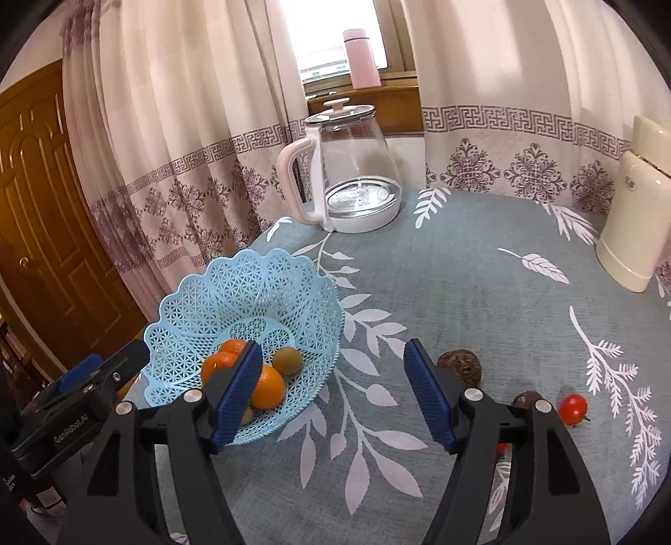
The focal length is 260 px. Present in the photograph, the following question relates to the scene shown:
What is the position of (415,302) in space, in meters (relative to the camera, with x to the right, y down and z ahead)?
(0.090, 0.028, 0.272)

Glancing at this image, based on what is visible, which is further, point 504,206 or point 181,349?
point 504,206

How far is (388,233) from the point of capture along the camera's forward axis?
388 mm

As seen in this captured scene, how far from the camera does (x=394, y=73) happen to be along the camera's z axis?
19.02 inches

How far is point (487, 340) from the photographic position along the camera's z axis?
0.214 m

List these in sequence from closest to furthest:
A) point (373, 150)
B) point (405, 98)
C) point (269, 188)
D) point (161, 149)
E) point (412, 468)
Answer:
point (412, 468), point (373, 150), point (405, 98), point (269, 188), point (161, 149)

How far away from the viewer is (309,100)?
20.36 inches

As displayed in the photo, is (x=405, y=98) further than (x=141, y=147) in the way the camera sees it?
No

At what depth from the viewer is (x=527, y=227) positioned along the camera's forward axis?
12.70 inches

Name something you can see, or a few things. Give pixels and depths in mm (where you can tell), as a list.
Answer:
- brown wrinkled fruit [459, 364]: 186 mm
- cherry tomato [573, 409]
- basket [251, 273]: 300 mm
- cream appliance [633, 231]
- pink handle [287, 175]: 333 mm

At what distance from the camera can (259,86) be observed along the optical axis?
1.515 feet

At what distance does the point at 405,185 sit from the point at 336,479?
583 mm

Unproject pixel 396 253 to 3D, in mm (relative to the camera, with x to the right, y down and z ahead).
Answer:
(85, -32, 345)

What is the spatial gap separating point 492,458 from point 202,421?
0.086 meters

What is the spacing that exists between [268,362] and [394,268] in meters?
0.190

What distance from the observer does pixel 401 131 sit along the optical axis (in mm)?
494

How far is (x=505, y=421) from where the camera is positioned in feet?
0.206

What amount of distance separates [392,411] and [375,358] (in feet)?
0.184
